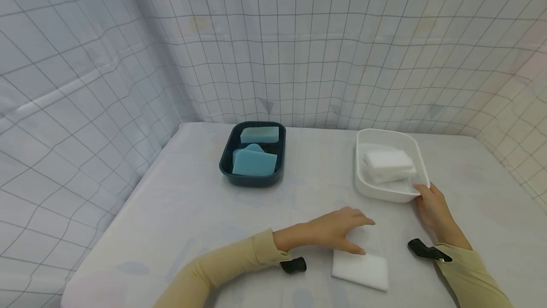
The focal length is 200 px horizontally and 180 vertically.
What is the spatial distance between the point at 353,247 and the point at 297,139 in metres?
0.41

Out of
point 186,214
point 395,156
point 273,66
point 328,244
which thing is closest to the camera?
point 328,244

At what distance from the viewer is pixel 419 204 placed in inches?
19.34

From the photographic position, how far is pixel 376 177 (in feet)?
1.78

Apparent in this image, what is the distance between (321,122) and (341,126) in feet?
0.25

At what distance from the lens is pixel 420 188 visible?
17.99 inches

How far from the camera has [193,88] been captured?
2.164 ft

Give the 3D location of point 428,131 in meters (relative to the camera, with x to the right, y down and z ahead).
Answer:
(0.536, -0.092, 0.750)

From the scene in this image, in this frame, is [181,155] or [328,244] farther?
[181,155]

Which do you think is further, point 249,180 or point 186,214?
point 249,180

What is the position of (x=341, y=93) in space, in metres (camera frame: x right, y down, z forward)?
(0.196, -0.222, 0.674)

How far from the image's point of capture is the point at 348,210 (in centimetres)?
40.4

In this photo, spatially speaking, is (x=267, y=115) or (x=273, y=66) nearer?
(x=273, y=66)

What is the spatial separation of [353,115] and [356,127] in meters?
0.06

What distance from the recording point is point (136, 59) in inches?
20.07

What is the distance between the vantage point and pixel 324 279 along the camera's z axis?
1.301 feet

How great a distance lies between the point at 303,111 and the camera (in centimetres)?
73.5

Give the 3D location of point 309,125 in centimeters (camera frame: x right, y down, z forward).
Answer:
(10.5, -12.3, 78.7)

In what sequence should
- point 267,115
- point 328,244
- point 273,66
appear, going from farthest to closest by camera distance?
point 267,115
point 273,66
point 328,244

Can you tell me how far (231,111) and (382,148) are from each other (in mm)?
517

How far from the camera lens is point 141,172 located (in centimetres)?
57.3

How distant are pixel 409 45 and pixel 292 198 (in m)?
0.53

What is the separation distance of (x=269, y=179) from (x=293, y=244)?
23.5 cm
